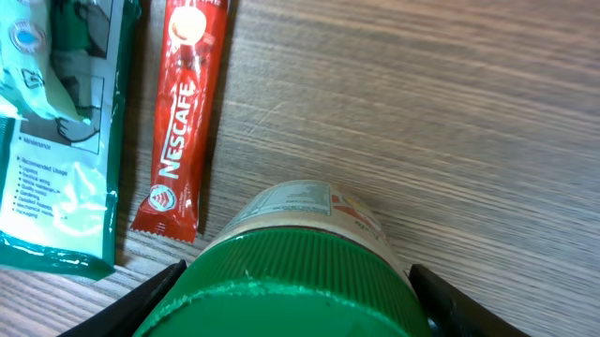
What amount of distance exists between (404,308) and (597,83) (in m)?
0.137

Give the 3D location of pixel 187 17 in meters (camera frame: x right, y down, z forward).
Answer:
(-0.050, -0.069, 0.139)

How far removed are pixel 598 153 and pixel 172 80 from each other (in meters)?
0.192

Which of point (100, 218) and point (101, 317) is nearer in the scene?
point (101, 317)

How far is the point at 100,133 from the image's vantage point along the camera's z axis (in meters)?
0.153

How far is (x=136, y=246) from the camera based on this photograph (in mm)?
172

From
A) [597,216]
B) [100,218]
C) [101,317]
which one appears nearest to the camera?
[101,317]

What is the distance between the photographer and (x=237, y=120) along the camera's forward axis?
153 millimetres

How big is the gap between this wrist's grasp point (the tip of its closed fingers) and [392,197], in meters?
0.071

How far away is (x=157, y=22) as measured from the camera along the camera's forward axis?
154 millimetres

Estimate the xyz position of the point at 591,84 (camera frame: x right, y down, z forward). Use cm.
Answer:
(12.4, -3.5, 12.7)

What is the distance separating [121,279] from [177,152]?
90 millimetres

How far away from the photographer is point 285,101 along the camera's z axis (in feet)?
0.486

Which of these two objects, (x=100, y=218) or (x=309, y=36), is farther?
(x=100, y=218)

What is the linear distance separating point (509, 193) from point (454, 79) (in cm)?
5.8

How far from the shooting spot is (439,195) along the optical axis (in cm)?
14.2

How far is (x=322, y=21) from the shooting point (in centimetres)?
14.1

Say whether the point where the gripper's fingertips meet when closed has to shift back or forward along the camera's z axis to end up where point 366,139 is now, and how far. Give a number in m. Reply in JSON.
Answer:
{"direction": "forward", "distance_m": 0.049}

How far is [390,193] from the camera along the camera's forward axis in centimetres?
14.5

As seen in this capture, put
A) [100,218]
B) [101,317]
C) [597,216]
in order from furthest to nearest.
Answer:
1. [100,218]
2. [597,216]
3. [101,317]

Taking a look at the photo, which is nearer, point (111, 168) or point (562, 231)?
point (562, 231)

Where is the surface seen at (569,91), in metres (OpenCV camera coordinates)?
(0.116, -0.033, 0.128)

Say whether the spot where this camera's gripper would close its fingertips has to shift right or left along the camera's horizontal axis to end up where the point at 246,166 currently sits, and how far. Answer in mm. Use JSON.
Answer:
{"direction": "left", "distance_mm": 26}

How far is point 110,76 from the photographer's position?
0.485 feet

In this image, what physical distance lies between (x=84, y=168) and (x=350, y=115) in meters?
0.139

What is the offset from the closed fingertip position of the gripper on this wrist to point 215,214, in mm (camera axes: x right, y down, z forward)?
(-43, -10, 66)
